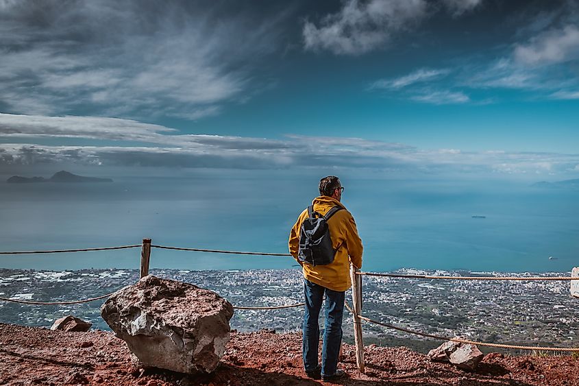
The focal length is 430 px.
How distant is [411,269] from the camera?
32.6 m

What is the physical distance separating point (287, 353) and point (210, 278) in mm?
17771

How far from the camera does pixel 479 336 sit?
581 inches

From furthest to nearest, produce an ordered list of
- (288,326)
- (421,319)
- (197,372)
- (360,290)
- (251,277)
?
1. (251,277)
2. (421,319)
3. (288,326)
4. (360,290)
5. (197,372)

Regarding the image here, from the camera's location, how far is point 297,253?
455cm

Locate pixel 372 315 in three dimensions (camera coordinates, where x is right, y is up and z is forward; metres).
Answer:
(3.16, -4.67, 16.41)

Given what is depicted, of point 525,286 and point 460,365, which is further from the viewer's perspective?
point 525,286

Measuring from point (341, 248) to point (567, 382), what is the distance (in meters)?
3.15

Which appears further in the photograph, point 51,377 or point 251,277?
point 251,277

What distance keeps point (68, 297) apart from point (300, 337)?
15.4 metres

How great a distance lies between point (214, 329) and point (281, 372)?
1.04 metres

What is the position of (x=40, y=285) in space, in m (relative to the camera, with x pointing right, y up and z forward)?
(-11.57, -4.29, 20.00)

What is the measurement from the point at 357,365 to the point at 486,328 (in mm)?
13274

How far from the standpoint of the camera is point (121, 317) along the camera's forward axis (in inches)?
170

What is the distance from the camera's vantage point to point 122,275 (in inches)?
915

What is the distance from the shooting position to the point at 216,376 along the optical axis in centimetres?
423

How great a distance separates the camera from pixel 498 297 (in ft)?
70.8

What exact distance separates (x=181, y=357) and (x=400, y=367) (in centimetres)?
274

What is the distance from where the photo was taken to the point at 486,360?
5.41 m

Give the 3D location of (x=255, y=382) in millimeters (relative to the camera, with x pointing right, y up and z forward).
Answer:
(-346, -1909, 4352)

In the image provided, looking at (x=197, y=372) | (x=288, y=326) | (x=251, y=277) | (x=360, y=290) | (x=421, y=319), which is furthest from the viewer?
(x=251, y=277)

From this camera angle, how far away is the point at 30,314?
514 inches

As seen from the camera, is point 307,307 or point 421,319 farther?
point 421,319
